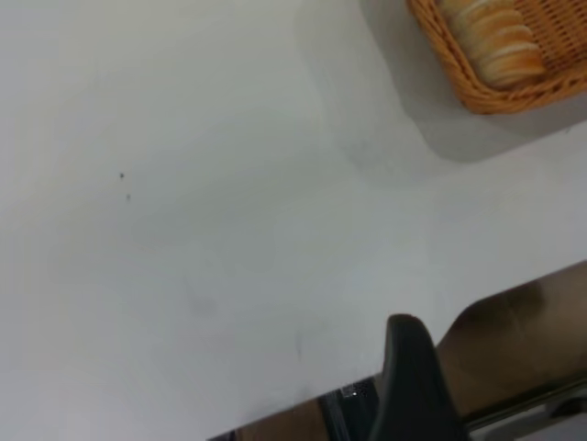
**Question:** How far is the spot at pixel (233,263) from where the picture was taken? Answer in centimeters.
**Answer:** Looks like 44.2 centimetres.

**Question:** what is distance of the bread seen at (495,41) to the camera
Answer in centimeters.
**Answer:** It's about 42.1 centimetres away.

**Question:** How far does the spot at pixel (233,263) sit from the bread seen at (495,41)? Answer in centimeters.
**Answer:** Roughly 25.9 centimetres.

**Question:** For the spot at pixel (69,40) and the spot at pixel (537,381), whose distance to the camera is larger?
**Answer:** Probably the spot at pixel (537,381).

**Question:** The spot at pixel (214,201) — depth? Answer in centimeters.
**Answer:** 45.7 centimetres, roughly.

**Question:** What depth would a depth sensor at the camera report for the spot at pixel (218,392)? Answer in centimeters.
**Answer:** Approximately 41.2 centimetres.

